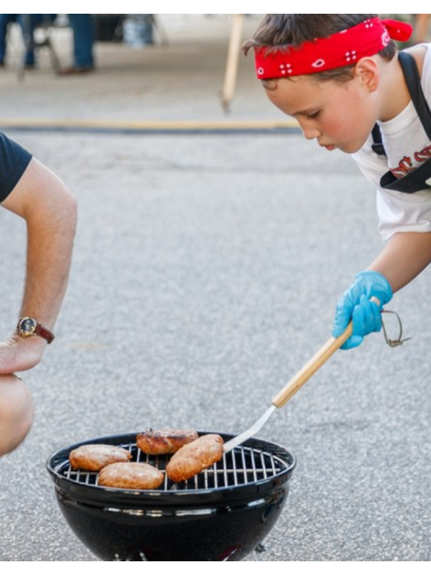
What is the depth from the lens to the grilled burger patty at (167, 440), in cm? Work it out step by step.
Opposite edges: (136, 437), (199, 437)
Physical span parallel to the image plane ~ 13.8 cm
Apparent span = 199 - 136 = 63 px
Focal length ~ 1210 px
Distance from the camera = focal length * physical span / apparent span = 1210 * 13.8 / 63 = 265.0 cm
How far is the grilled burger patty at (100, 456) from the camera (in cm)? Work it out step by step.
Opposite edges: (68, 458), (131, 458)
Physical span parallel to the image plane ~ 13.4 cm
Apparent span = 131 - 68 = 63 px
Distance from the camera = focal length * physical span / apparent span = 1210 * 13.4 / 63 = 257.4 cm
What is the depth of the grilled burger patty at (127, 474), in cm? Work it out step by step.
Opposite edges: (98, 473), (164, 478)
Physical span parallel to the image plane ~ 13.5 cm
Apparent span = sqrt((164 - 98)**2 + (478 - 473)**2) = 66 px
Distance from the camera = focal length * physical span / apparent span = 1210 * 13.5 / 66 = 247.5 cm
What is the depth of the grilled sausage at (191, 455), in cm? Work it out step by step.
Opposite edges: (166, 475), (223, 440)
Physical span parallel to the image plane ~ 13.9 cm
Apparent span = sqrt((223 - 166)**2 + (475 - 440)**2) = 67 px
Distance from the camera = focal length * physical span / apparent span = 1210 * 13.9 / 67 = 251.0 cm
